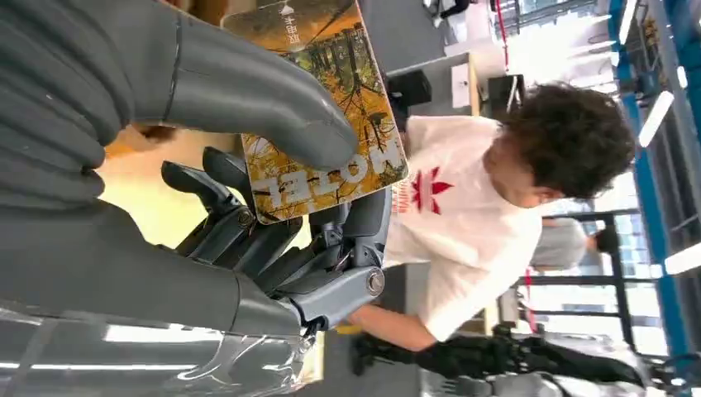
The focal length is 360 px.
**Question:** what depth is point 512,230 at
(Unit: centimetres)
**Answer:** The camera is 76.1 centimetres from point 512,230.

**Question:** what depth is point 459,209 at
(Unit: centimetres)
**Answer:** The camera is 80.5 centimetres from point 459,209.

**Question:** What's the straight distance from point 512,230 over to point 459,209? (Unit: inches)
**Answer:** Just about 4.7 inches.

